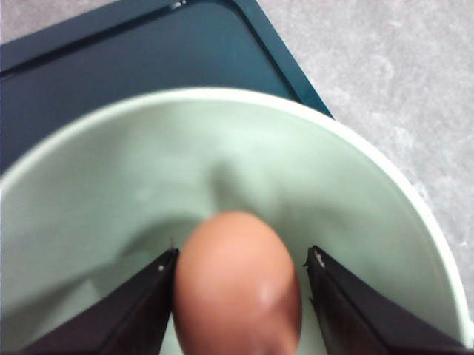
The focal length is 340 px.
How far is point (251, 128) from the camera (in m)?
0.110
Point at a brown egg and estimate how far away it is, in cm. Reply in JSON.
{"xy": [238, 297], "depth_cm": 9.2}
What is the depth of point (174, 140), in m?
0.110
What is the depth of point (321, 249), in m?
0.135
